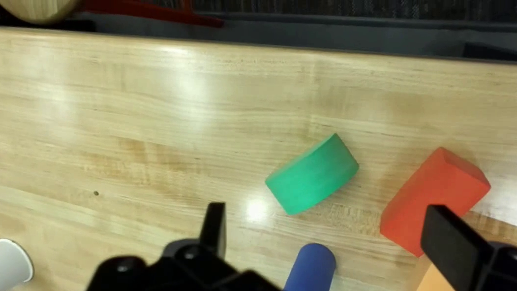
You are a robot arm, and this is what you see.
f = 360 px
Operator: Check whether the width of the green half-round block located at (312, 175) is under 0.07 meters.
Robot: Yes
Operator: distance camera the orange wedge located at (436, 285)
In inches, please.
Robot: It's 11.2 inches away.
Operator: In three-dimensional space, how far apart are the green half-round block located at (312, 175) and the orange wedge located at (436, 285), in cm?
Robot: roughly 13.0 centimeters
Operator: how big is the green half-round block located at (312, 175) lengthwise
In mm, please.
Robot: That's around 75 millimeters.
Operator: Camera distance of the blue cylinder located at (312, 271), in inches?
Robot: Looks like 12.5 inches.
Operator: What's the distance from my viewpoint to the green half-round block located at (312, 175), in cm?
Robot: About 29.0 centimeters from the camera.
